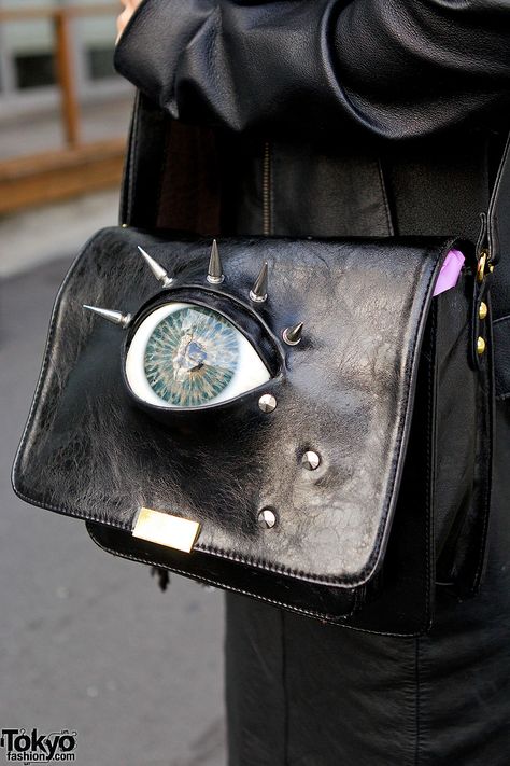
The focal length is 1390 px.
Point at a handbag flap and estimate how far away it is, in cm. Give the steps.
Location: (242, 434)
Edges: (26, 428), (416, 373)
Apparent span = √((416 − 26)² + (428 − 373)²) = 394 px
Actual span ≈ 23.4 cm
Distance = focal length × actual span ÷ apparent span = 1390 × 23.4 ÷ 394 = 82.6 cm
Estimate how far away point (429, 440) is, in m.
0.812
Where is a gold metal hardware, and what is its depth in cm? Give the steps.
Location: (166, 529)
Edges: (137, 521), (197, 537)
Apparent span = √((197 − 137)² + (537 − 521)²) = 62 px
Actual span ≈ 3.8 cm
Distance = focal length × actual span ÷ apparent span = 1390 × 3.8 ÷ 62 = 85.2 cm
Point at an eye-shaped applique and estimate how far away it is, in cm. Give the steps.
Location: (194, 348)
Edges: (127, 350), (299, 342)
Apparent span = √((299 − 127)² + (350 − 342)²) = 172 px
Actual span ≈ 10.3 cm
Distance = focal length × actual span ÷ apparent span = 1390 × 10.3 ÷ 172 = 83.2 cm
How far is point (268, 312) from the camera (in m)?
0.832
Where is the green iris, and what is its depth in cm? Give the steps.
Location: (192, 357)
Edges: (165, 401), (217, 314)
Apparent span = √((217 − 165)² + (401 − 314)²) = 101 px
Actual span ≈ 6.1 cm
Distance = focal length × actual span ÷ apparent span = 1390 × 6.1 ÷ 101 = 84.0 cm
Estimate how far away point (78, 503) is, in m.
0.887
